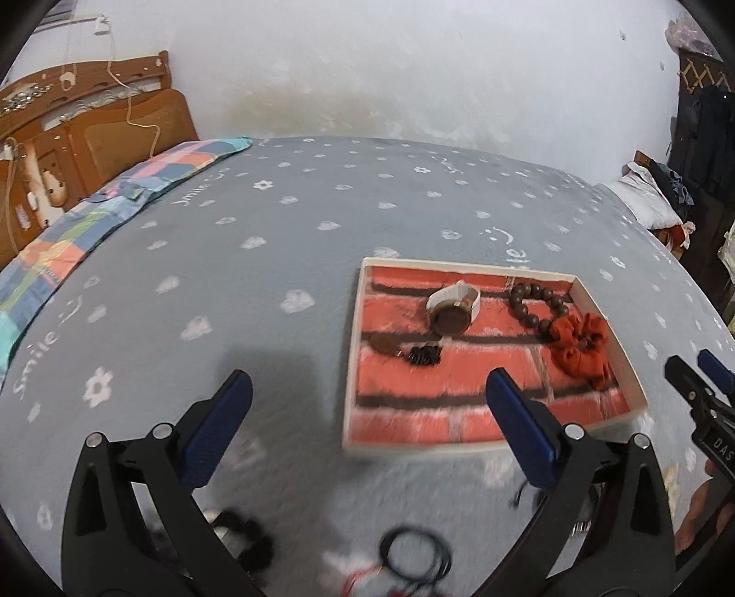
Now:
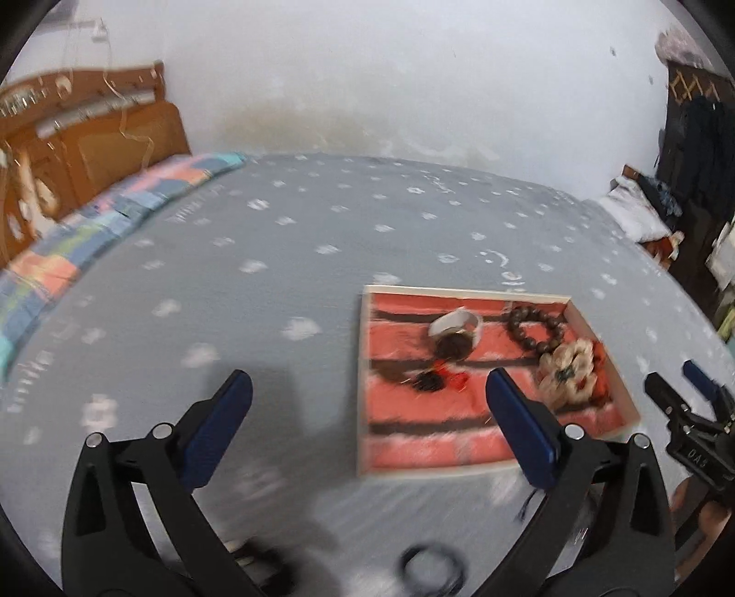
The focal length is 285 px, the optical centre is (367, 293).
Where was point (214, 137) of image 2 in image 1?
[221, 122]
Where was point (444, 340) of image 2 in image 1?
[440, 313]
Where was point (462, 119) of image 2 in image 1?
[471, 101]
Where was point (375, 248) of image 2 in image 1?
[378, 225]
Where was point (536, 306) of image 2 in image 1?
[540, 283]
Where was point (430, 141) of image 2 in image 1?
[438, 122]
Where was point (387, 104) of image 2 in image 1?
[393, 86]
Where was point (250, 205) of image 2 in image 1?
[255, 186]
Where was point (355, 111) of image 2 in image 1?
[362, 94]
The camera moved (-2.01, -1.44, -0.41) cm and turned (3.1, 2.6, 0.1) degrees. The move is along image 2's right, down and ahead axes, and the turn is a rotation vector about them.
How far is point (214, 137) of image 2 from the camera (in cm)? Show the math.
In image 1: (221, 122)
Lens distortion: too large to triangulate
Depth ≈ 113.3 cm
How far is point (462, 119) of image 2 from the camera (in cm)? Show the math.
In image 1: (471, 101)
Lens distortion: too large to triangulate
Depth ≈ 109.6 cm
